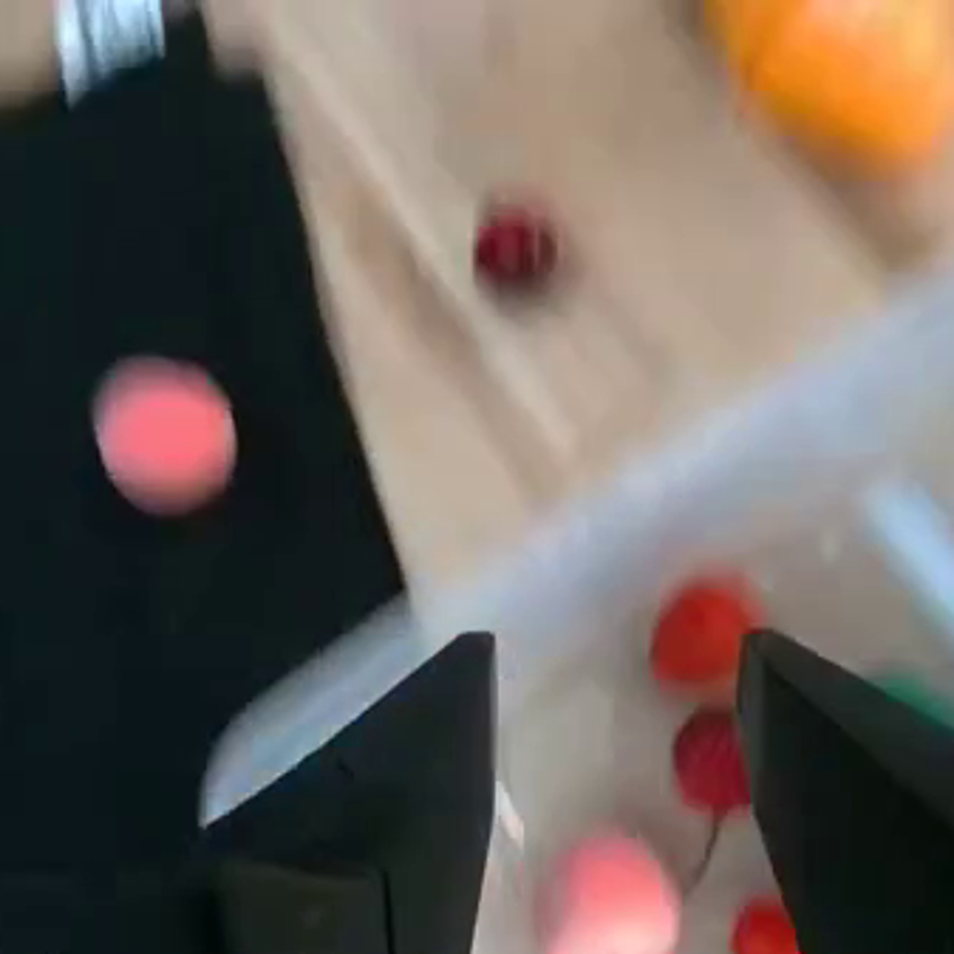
<question>Suppose the image is rotated 180 degrees. Which of the orange toy vegetable at [847, 66] or the glossy red fruit at [709, 760] would end up nearer the top edge?</question>
<answer>the glossy red fruit</answer>
<question>Would you disagree or agree that, from the camera's view, the orange toy vegetable at [847, 66] is not on the gripper's left?</question>
<answer>agree</answer>
<question>To centre the glossy red fruit at [709, 760] in view, should the wrist camera pan right or left?</question>
<answer>right</answer>
